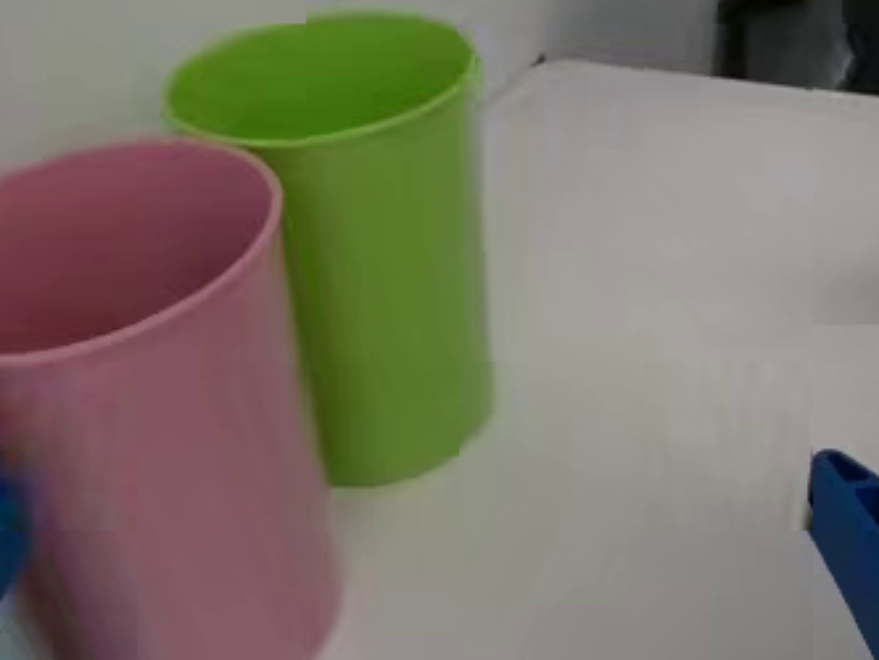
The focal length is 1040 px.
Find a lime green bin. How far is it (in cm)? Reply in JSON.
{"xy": [373, 149], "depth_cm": 47.0}
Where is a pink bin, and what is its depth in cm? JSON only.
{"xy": [141, 355], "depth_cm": 35.7}
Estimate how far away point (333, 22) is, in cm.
60.0
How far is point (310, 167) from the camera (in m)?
0.469
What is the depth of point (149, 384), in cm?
36.4
